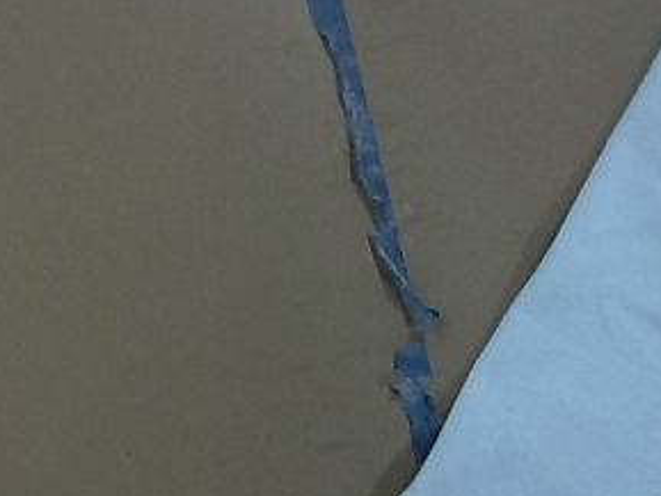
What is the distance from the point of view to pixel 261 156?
0.933ft

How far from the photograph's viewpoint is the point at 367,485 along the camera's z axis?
28.1 cm

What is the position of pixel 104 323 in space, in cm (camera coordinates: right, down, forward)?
(-5.7, 1.9, 26.6)

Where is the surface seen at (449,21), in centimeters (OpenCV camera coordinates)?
(3.3, -6.3, 30.6)

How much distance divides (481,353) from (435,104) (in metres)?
0.07

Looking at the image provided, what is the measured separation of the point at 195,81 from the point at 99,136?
1.18 inches

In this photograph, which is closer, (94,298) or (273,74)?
(94,298)

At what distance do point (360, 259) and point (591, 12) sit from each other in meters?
0.10

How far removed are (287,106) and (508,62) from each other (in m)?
0.07

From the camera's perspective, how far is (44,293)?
0.26 meters

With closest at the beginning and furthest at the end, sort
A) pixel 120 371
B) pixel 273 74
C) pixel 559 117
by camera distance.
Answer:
pixel 120 371 → pixel 273 74 → pixel 559 117

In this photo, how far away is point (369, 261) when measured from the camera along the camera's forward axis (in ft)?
0.95

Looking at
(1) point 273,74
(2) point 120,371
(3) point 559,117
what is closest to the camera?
(2) point 120,371

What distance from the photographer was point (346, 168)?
29.1 cm

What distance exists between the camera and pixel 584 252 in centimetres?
30.8

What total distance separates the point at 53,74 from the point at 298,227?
76mm

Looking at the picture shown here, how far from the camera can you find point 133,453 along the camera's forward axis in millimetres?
264

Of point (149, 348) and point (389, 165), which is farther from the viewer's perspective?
point (389, 165)

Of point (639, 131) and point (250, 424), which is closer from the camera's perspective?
point (250, 424)

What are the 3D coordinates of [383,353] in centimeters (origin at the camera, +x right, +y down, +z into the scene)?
(1.4, 2.8, 28.7)

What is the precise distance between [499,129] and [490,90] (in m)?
0.01

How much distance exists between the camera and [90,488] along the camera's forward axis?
0.850 ft

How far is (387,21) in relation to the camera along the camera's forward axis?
30.0 centimetres
